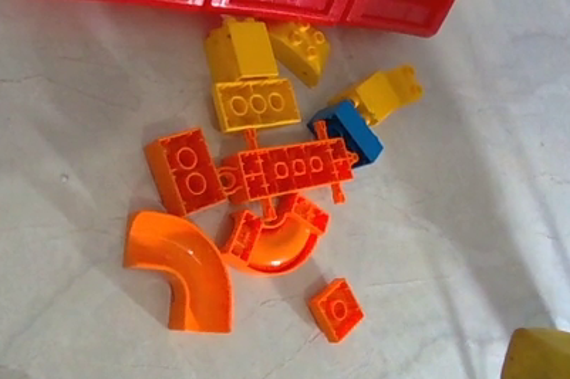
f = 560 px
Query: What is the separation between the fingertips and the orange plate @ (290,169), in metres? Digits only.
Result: 0.284
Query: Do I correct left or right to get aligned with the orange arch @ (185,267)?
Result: left
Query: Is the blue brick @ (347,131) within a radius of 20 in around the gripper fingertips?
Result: Yes
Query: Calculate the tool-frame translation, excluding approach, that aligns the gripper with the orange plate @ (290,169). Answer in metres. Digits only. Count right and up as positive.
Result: (0.048, -0.103)
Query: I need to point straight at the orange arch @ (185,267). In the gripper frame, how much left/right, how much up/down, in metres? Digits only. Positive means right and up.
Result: (-0.019, -0.130)
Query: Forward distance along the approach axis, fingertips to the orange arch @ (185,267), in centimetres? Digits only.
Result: 19.2
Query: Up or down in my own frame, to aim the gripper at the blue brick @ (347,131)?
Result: down
